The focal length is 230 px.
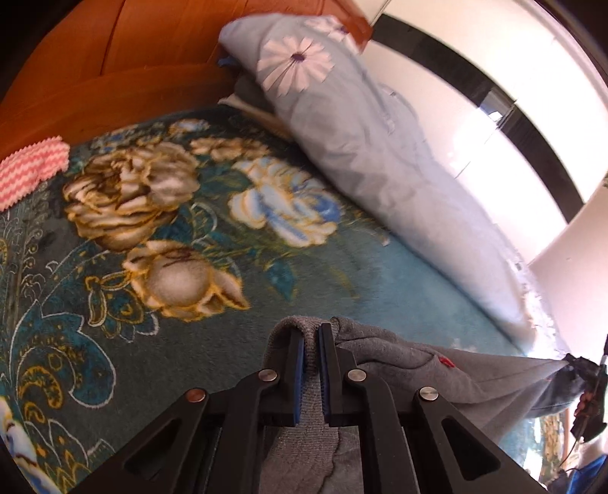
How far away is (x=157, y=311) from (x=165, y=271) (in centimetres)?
4.4

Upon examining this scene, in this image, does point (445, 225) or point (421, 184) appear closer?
point (445, 225)

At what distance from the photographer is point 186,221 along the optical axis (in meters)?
0.245

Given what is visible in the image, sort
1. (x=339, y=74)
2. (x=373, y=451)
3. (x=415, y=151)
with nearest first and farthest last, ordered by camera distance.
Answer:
(x=373, y=451) < (x=339, y=74) < (x=415, y=151)

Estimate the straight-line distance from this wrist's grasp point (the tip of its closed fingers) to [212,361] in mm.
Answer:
101

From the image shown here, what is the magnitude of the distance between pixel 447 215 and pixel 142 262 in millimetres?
604

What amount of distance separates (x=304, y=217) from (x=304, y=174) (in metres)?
0.124

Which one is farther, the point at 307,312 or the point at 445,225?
the point at 445,225

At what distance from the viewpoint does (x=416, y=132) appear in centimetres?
91.1

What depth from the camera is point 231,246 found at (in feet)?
0.838

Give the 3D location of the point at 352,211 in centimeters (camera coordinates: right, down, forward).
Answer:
(8.1, -10.1, 41.0)

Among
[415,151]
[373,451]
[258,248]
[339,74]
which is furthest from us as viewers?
[415,151]

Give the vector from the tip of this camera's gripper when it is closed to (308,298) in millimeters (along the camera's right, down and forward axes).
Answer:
(1, -1, 128)

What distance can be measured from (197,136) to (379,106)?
434 millimetres

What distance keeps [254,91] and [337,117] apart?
0.708ft

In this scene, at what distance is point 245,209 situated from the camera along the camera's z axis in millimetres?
300

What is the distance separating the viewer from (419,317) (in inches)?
12.64

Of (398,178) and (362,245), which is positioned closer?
(362,245)

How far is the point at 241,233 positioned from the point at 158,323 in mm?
146

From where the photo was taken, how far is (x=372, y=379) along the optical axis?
0.076 meters

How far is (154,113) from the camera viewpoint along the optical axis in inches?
13.00

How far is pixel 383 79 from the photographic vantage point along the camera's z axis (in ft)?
3.673

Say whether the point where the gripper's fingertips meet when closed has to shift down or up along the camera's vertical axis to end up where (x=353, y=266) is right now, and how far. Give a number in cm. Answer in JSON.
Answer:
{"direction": "up", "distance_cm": 3.6}

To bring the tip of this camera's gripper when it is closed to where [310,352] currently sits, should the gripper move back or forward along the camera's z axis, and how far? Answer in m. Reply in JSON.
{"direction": "back", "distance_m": 0.022}

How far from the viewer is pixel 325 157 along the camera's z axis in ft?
1.238

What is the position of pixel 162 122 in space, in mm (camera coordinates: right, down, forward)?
(-296, -295, 337)

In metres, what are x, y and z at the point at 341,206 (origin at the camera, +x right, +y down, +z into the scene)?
(0.059, -0.109, 0.406)
